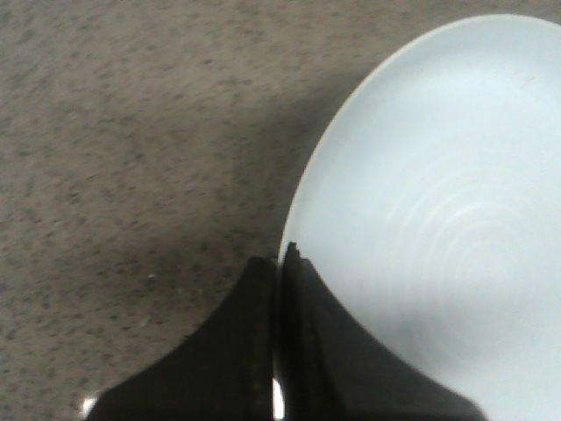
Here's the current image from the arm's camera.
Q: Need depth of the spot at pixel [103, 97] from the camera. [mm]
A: 215
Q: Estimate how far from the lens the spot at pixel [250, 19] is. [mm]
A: 233
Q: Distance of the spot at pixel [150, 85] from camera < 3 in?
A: No
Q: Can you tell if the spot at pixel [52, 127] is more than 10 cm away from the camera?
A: Yes
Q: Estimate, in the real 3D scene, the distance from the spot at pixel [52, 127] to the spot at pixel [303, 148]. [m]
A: 0.12
